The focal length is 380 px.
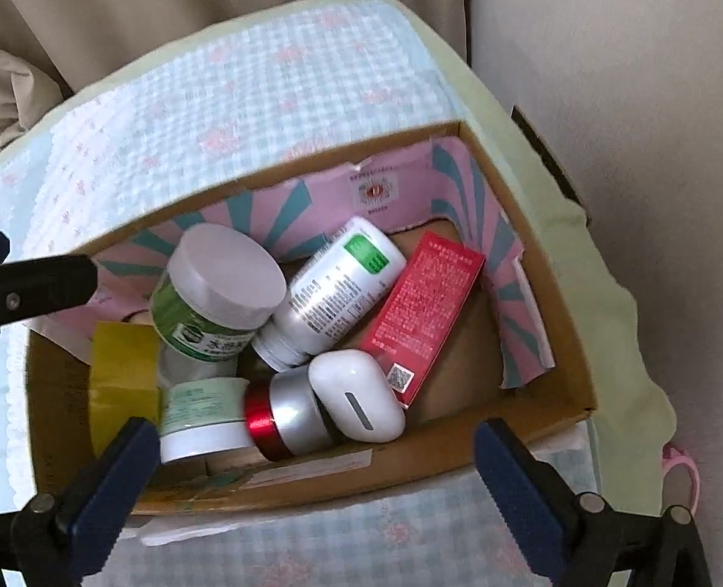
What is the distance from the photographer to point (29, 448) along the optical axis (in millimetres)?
149

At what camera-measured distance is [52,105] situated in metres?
0.49

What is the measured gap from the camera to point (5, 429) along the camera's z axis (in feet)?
0.82

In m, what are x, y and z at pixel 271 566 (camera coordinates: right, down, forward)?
(-0.054, 0.182, 0.196)

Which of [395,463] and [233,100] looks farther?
[233,100]

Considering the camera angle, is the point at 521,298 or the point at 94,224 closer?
the point at 521,298

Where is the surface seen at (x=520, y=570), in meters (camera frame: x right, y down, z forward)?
(0.110, 0.173, 0.175)

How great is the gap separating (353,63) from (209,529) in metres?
0.43

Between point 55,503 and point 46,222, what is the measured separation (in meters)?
0.47

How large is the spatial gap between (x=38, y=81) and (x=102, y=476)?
0.79 metres

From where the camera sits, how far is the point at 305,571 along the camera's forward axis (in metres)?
0.19

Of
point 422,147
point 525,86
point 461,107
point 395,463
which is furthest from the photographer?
point 525,86

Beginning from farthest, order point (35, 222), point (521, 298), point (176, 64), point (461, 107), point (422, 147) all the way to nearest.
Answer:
point (176, 64)
point (35, 222)
point (461, 107)
point (422, 147)
point (521, 298)

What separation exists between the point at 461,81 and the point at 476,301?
26.8 centimetres

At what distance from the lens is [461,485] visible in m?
0.20

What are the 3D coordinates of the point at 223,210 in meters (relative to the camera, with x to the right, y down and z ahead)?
(-0.079, -0.049, 0.204)

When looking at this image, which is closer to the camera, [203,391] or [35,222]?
[203,391]

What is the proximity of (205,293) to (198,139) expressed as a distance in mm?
257

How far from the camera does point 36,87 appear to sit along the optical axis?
0.42 m

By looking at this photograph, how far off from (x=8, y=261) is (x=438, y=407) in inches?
21.71

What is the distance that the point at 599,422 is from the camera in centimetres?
21.0

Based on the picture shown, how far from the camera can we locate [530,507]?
7.2cm

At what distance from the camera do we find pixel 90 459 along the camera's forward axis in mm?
190
